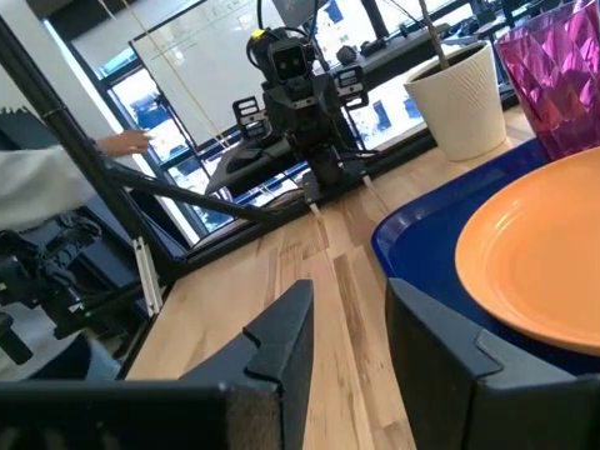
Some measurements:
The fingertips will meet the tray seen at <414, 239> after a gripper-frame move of 4.3 inches right, 5.2 inches down and 14.2 inches forward.
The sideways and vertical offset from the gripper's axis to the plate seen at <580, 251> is 8.1 inches right and 3.1 inches down.
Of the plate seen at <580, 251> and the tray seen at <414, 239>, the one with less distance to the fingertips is the plate.
